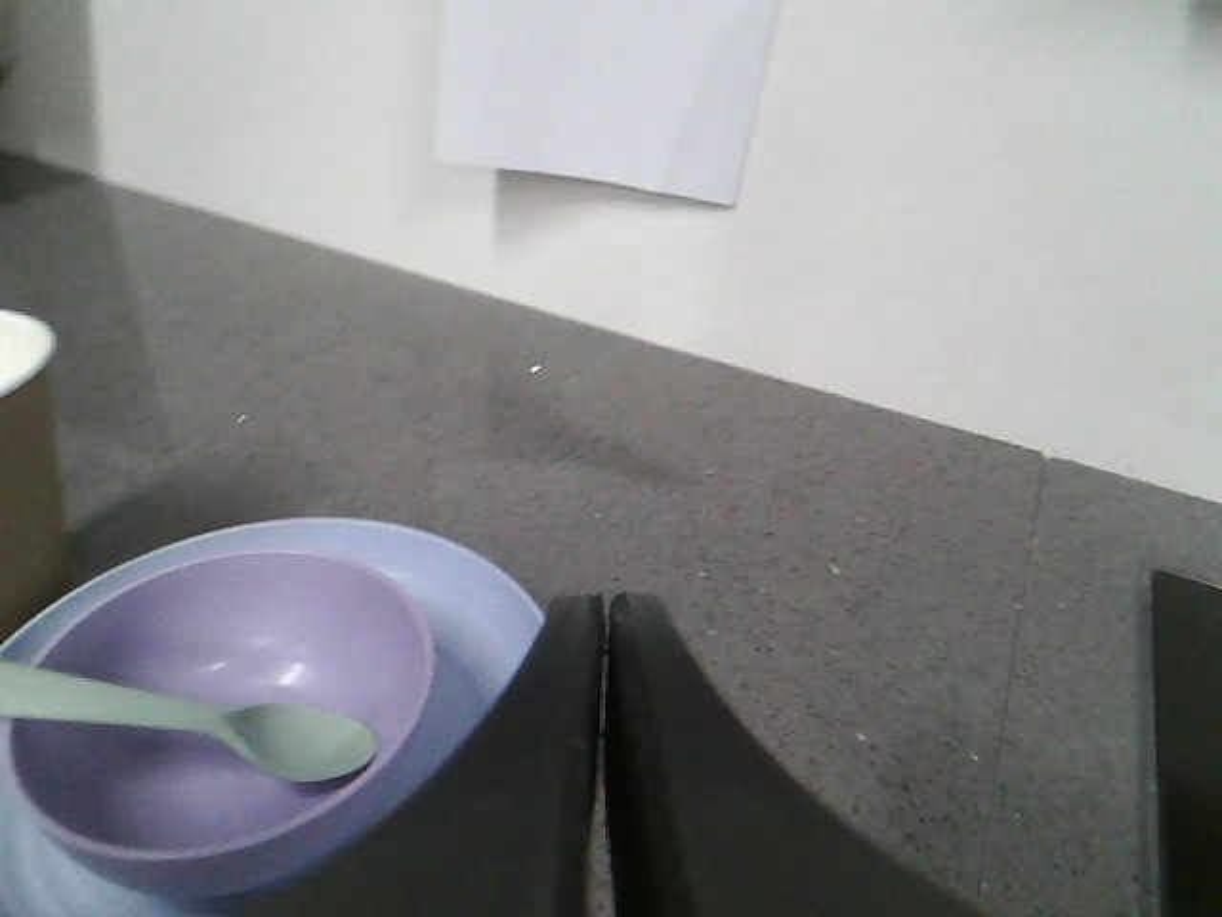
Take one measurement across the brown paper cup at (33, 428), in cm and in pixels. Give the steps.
Actual span: about 12.3 cm
Edges: (33, 319), (33, 614)
Span in the image = 614 - 319 = 295 px
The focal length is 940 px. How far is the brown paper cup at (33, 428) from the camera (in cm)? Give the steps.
Depth = focal length * actual span / span in the image = 940 * 12.3 / 295 = 39.2 cm
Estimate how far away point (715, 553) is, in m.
0.51
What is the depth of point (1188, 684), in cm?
44.7
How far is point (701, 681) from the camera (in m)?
0.09
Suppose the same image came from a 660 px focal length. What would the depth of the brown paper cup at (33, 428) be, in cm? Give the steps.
Depth = focal length * actual span / span in the image = 660 * 12.3 / 295 = 27.5 cm
